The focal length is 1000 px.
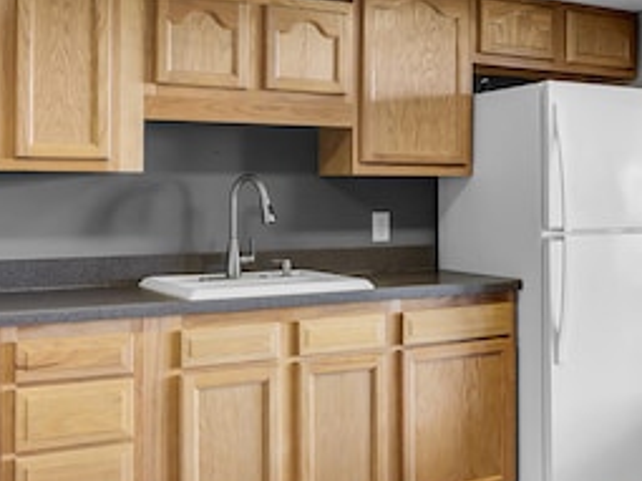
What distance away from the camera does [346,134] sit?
3.77 meters

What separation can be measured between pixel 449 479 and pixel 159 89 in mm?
1694

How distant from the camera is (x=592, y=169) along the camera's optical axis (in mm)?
3600

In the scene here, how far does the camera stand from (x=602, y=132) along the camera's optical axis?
3619 mm

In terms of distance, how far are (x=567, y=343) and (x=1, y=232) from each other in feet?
6.47

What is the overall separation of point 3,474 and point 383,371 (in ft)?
3.99

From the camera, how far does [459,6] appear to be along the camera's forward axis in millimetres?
3861

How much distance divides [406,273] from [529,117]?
2.83 feet

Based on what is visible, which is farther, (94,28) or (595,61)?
(595,61)

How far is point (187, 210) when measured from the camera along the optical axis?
12.4 feet

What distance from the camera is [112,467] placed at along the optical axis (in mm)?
3106

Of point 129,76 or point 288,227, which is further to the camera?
point 288,227

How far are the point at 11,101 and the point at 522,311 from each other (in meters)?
1.88

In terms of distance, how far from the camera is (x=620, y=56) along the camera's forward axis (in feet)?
14.0

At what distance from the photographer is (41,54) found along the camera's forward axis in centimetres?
321

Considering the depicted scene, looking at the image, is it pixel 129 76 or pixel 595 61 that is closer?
pixel 129 76

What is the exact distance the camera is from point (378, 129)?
148 inches

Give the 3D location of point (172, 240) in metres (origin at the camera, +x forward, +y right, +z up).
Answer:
(3.76, -0.52, 0.00)

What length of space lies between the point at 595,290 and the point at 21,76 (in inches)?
81.5

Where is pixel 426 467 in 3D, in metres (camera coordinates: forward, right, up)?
(3.57, 0.38, -0.80)

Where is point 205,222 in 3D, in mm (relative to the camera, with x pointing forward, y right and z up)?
(3816, -416, 68)
